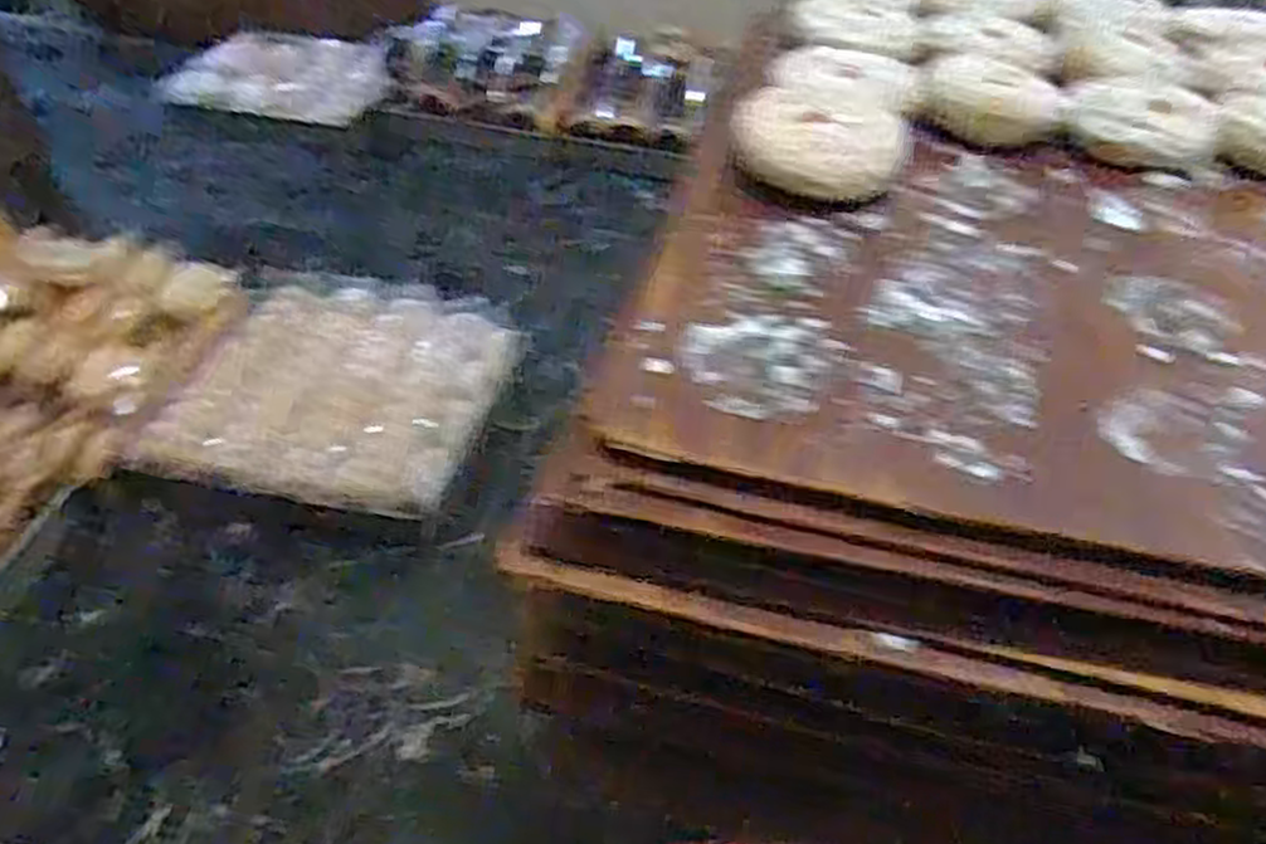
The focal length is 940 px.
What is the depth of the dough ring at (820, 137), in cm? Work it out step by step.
Edges: (729, 126), (910, 154)
True size ≈ 9.9 cm
Size in pixels = sqrt((910 - 729)^2 + (154 - 126)^2) = 183 px
Distance = focal length * true size / size in pixels = 940 * 9.9 / 183 = 50.9 cm
